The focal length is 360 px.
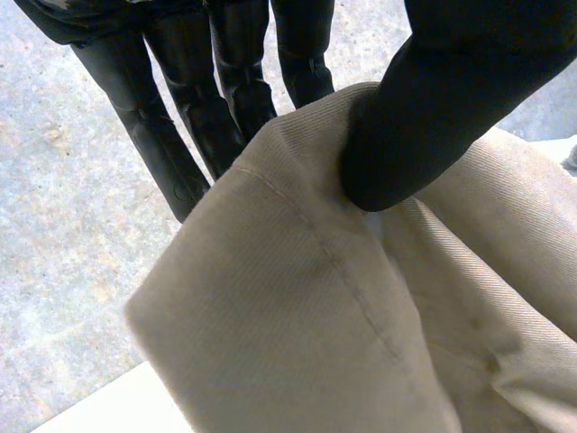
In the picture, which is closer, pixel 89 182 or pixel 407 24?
pixel 89 182

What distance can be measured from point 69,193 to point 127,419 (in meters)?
0.354

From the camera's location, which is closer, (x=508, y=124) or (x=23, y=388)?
(x=23, y=388)

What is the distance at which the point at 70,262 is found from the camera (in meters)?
0.577

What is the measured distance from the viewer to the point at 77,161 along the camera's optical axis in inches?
22.29

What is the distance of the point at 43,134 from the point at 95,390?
1.427 ft

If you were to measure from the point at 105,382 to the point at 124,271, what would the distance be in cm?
19.9

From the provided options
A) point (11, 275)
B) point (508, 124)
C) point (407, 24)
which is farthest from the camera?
point (508, 124)

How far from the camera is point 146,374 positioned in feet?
1.932

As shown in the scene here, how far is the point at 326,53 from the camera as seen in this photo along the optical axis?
28.17 inches

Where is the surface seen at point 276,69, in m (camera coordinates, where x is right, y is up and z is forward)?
(-0.025, 0.289, 0.677)

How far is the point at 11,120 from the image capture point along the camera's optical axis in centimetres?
52.8

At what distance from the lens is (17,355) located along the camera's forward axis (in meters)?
0.561

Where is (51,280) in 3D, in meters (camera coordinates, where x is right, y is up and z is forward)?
(-0.385, -0.100, 0.569)

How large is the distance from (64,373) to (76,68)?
500 mm

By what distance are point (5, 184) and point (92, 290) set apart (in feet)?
0.681

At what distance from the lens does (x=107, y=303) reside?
60.4 centimetres

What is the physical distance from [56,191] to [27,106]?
133 millimetres

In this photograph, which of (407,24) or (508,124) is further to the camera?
(508,124)

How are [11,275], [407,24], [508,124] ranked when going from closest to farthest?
[11,275], [407,24], [508,124]

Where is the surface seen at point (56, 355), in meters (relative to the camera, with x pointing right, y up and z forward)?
(-0.387, -0.226, 0.582)

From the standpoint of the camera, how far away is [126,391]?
56.4cm

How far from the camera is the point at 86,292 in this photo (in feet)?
1.935
